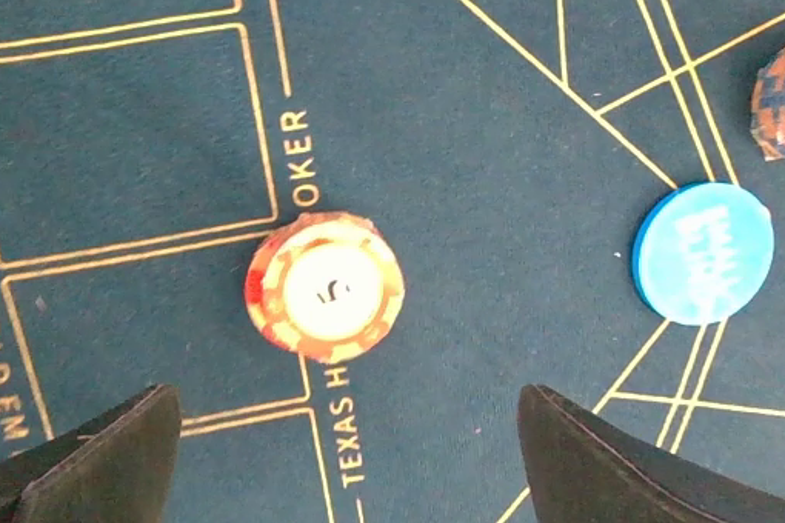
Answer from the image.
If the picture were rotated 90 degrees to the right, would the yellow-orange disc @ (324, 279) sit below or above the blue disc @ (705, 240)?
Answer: above
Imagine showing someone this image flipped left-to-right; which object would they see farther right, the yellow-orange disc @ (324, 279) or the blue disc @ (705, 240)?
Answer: the yellow-orange disc
